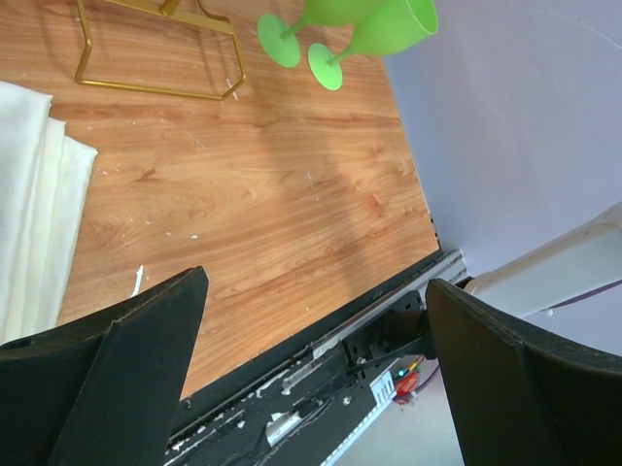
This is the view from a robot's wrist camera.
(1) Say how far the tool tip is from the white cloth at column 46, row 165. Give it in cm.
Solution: 25.4 centimeters
